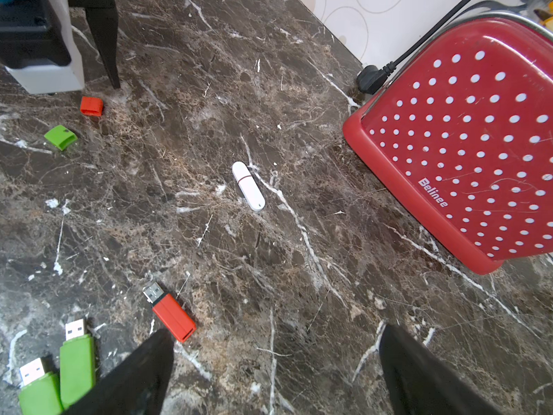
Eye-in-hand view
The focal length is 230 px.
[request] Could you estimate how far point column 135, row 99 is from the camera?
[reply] About 27.0 cm.
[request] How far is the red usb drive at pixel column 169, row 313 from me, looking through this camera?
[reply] About 20.2 cm.
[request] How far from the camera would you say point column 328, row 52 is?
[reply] About 41.2 cm.
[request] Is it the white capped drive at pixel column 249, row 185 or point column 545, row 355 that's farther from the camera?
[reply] Point column 545, row 355.
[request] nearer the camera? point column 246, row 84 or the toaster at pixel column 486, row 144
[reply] The toaster at pixel column 486, row 144.
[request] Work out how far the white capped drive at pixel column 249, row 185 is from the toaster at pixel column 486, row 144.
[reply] About 24.4 cm.
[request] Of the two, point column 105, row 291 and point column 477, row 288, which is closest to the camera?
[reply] Point column 105, row 291.
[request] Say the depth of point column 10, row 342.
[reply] About 17.4 cm.
